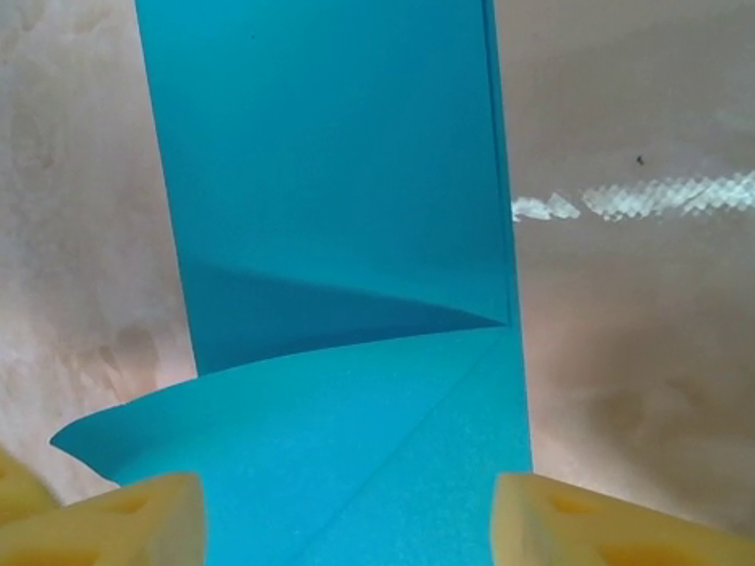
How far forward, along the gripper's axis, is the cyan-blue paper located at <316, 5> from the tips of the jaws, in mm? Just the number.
65
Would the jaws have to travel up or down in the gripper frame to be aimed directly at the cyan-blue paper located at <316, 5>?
up
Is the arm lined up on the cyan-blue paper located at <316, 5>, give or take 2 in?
No
